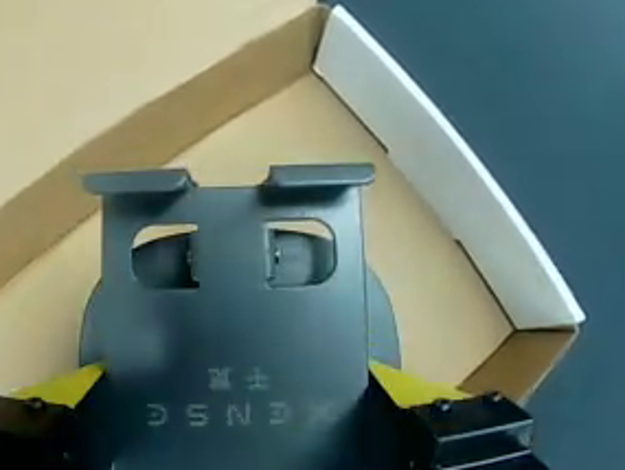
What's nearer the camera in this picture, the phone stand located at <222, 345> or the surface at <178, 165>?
the phone stand located at <222, 345>
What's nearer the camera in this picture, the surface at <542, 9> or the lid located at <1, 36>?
the lid located at <1, 36>
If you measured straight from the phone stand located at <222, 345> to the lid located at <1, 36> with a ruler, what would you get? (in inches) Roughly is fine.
5 in
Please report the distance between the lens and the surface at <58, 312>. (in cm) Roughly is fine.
15 cm
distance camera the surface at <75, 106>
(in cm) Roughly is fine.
13 cm
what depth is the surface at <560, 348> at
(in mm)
145 mm
